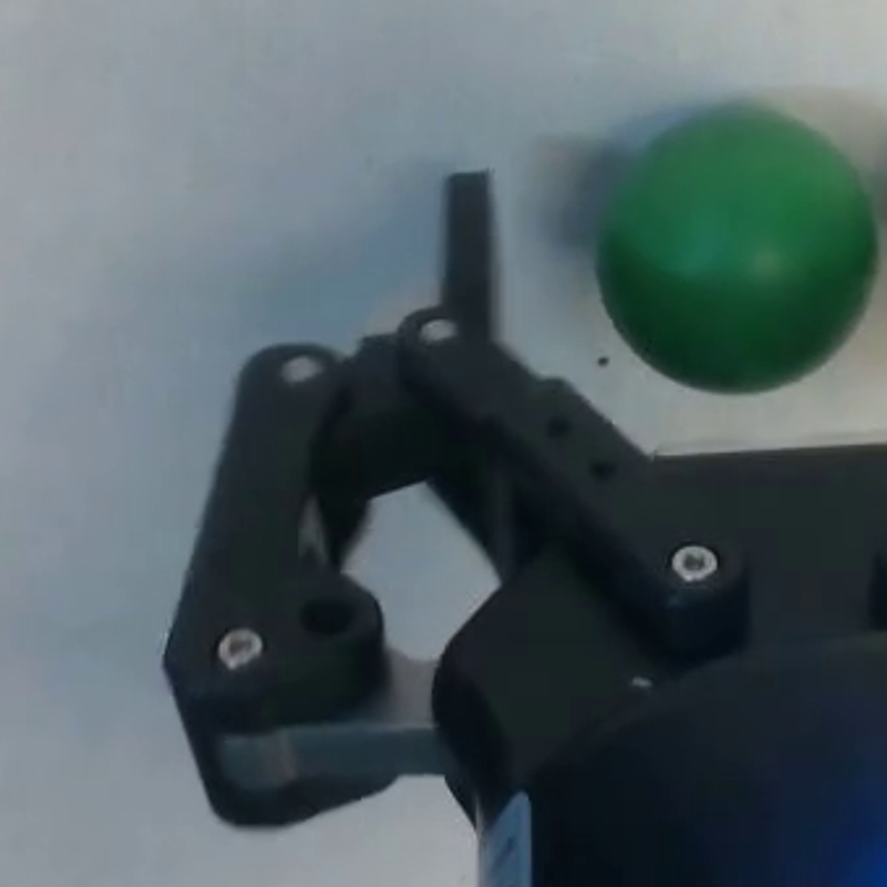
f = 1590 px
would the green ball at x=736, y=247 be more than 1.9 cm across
yes
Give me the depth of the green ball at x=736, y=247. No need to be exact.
Close to 23 cm.
